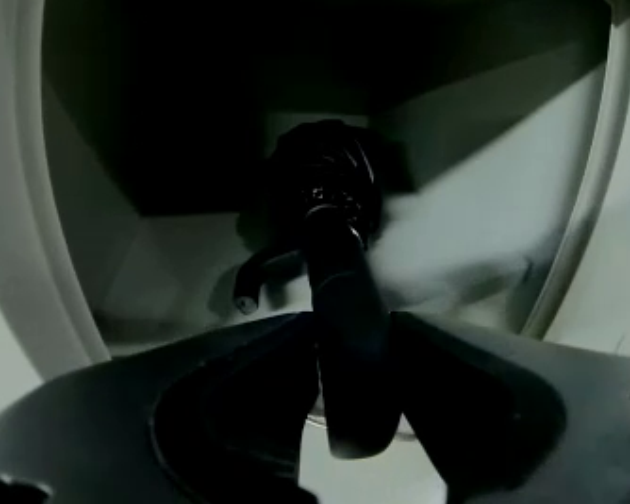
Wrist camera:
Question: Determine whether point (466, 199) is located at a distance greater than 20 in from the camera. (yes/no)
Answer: no

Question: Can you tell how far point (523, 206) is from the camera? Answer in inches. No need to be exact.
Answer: 8 in

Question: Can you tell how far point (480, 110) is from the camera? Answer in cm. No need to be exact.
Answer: 23 cm

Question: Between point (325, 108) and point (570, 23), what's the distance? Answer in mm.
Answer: 365 mm

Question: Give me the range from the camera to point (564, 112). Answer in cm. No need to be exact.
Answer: 15 cm

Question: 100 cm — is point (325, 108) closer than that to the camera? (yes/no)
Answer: yes

